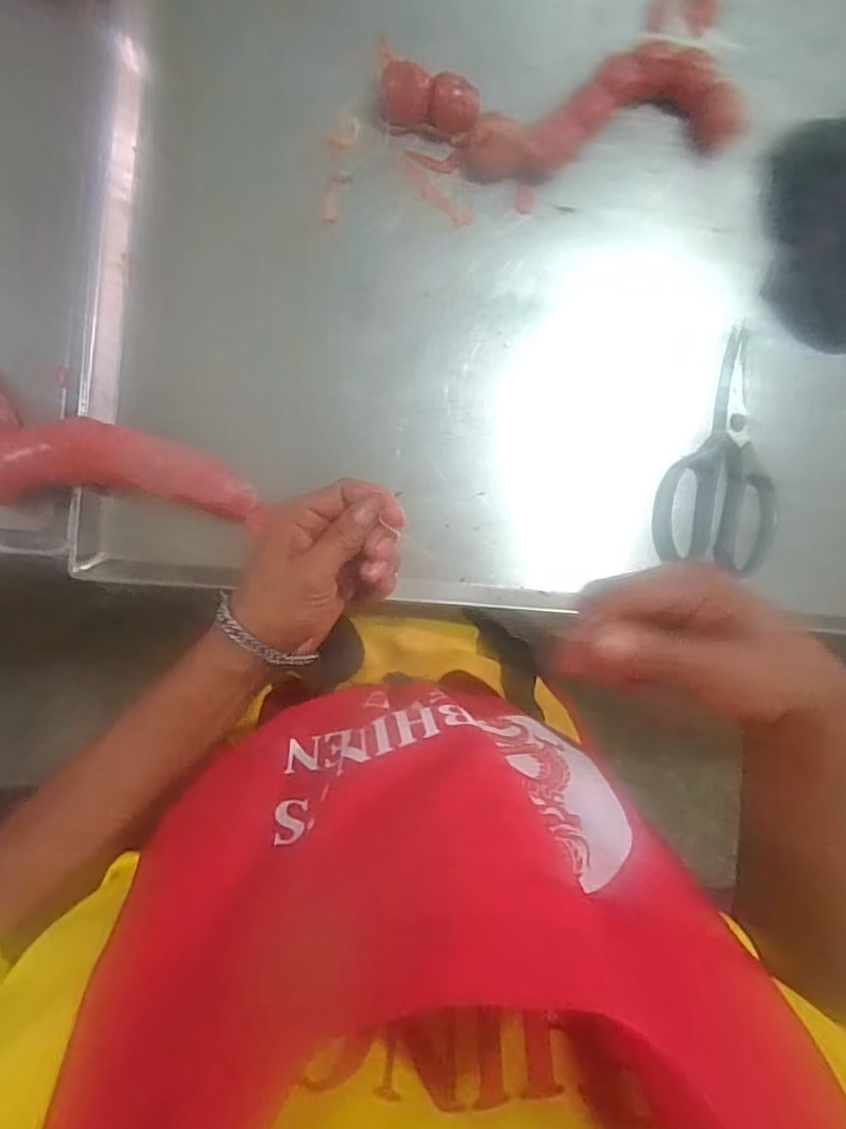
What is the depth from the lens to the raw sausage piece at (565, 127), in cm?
46.7
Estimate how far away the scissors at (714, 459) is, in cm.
51.0
